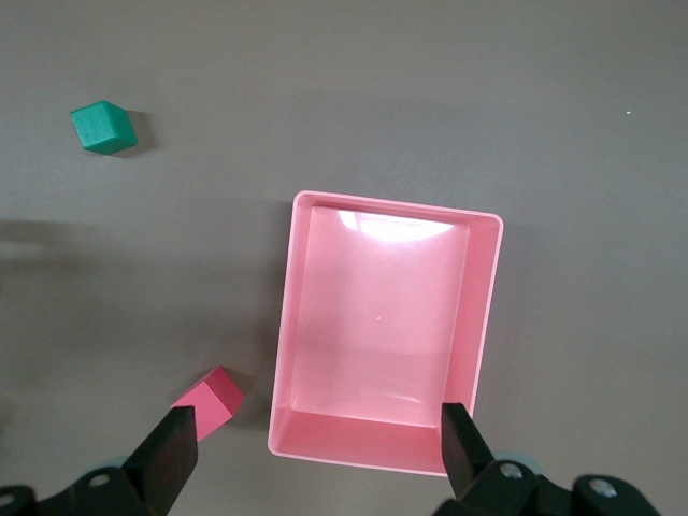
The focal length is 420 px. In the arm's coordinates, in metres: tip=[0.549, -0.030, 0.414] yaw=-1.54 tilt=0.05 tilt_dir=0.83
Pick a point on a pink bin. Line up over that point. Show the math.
Pink bin: pixel (291, 321)
Going straight down, the gripper lands at: (347, 279)
Offset right in the picture ≈ -0.071 m
Offset up in the picture ≈ -0.049 m
Picture right, in the arm's axes = (cos(yaw), sin(yaw)) = (cos(-1.54), sin(-1.54)) = (0.031, -1.000)
Picture up, in the arm's axes = (-sin(yaw), cos(yaw)) = (1.000, 0.031)
Move = offset right × picture right + offset up × picture up = -0.071 × (0.031, -1.000) + (-0.049) × (1.000, 0.031) = (-0.051, 0.069) m
Goal = tip + move = (0.549, -0.030) + (-0.051, 0.069) = (0.498, 0.039) m
Length of the move = √((-0.051)² + 0.069²) = 0.086 m
Lined up already (within 0.02 m)? 0.086 ≥ 0.02, so no
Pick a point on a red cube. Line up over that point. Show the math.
Red cube: pixel (212, 398)
Going straight down, the gripper lands at: (347, 279)
Offset right in the picture ≈ -0.175 m
Offset up in the picture ≈ -0.146 m
Picture right, in the arm's axes = (cos(yaw), sin(yaw)) = (cos(-1.54), sin(-1.54)) = (0.031, -1.000)
Picture up, in the arm's axes = (-sin(yaw), cos(yaw)) = (1.000, 0.031)
Move = offset right × picture right + offset up × picture up = -0.175 × (0.031, -1.000) + (-0.146) × (1.000, 0.031) = (-0.151, 0.170) m
Goal = tip + move = (0.549, -0.030) + (-0.151, 0.170) = (0.398, 0.140) m
Length of the move = √((-0.151)² + 0.170²) = 0.227 m
Lined up already (within 0.02 m)? 0.227 ≥ 0.02, so no
